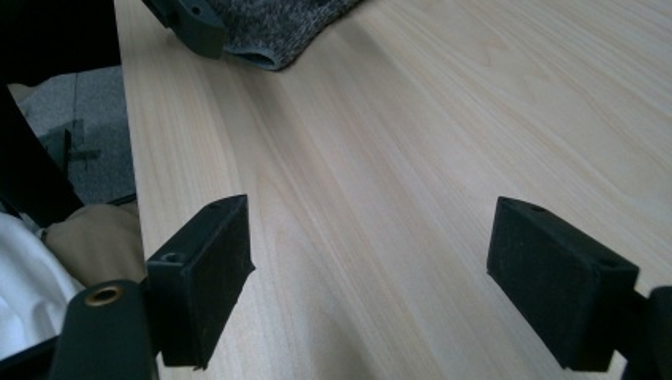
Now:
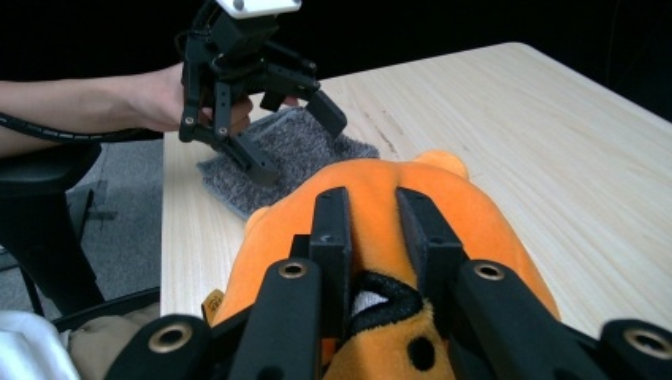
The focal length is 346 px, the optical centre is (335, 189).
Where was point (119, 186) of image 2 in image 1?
[97, 123]
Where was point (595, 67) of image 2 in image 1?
out of view
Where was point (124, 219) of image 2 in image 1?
[109, 156]
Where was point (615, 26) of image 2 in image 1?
out of view
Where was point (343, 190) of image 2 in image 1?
moved
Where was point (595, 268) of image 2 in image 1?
out of view
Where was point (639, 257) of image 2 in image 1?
out of view
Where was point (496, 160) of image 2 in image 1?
out of view
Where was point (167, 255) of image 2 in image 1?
[137, 107]
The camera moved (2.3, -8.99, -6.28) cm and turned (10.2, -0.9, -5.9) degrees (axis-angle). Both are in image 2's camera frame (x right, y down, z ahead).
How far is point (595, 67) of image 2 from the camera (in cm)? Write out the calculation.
Match in image 1: out of view, so can't triangulate
Depth by eye ≈ 138.8 cm
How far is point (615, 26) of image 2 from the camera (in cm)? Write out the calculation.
Match in image 1: out of view, so can't triangulate
Depth by eye ≈ 127.4 cm
